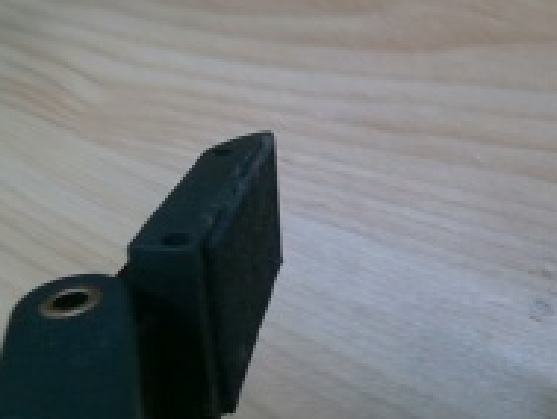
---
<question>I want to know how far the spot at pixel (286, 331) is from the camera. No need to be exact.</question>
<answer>14 cm.</answer>
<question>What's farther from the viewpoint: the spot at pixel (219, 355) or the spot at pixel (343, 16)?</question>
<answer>The spot at pixel (343, 16).</answer>
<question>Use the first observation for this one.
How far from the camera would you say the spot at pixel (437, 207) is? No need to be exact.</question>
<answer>15 cm.</answer>
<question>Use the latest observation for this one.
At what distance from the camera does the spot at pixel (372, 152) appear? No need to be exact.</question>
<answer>17 cm.</answer>
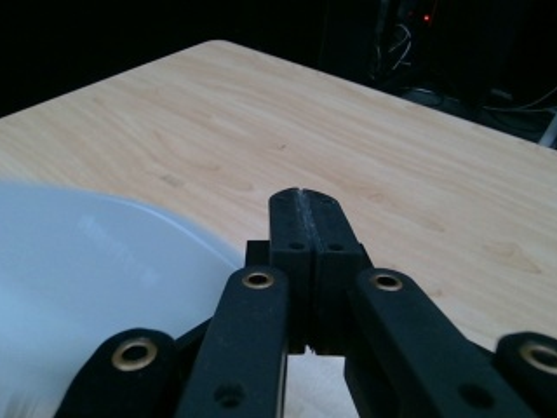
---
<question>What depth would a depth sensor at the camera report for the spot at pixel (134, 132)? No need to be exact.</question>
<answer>39 cm.</answer>
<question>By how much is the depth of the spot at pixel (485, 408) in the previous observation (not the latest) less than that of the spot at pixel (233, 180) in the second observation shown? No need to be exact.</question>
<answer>21 cm.</answer>
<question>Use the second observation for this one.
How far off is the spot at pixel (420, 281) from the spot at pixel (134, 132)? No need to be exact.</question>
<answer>31 cm.</answer>
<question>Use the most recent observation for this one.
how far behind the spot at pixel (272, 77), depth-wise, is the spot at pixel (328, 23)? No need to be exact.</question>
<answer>96 cm.</answer>
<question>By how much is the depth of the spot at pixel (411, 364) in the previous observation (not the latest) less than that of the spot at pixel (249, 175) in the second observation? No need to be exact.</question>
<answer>21 cm.</answer>
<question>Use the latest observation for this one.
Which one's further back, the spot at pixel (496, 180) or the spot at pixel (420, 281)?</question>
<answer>The spot at pixel (496, 180).</answer>
